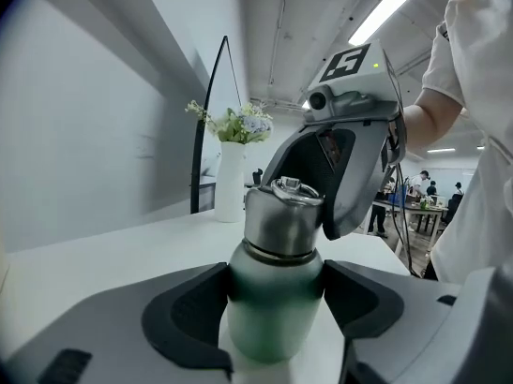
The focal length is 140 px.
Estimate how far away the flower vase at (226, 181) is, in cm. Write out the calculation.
Actual span ≈ 8.3 cm
Edges: (216, 181), (243, 183)
Apparent span = sqrt((243 - 216)^2 + (183 - 181)^2) = 27 px
Depth = focal length * actual span / apparent span = 140 * 8.3 / 27 = 43.0 cm
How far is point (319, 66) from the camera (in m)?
2.366
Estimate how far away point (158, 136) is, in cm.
66.8
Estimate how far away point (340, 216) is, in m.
0.071
